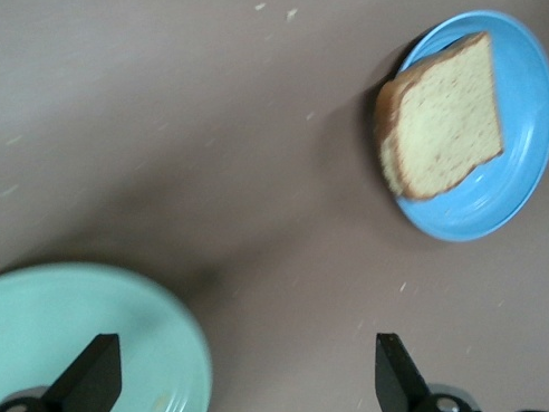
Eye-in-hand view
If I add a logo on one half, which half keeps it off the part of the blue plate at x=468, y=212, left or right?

left

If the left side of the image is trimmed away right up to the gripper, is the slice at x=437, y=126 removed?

no

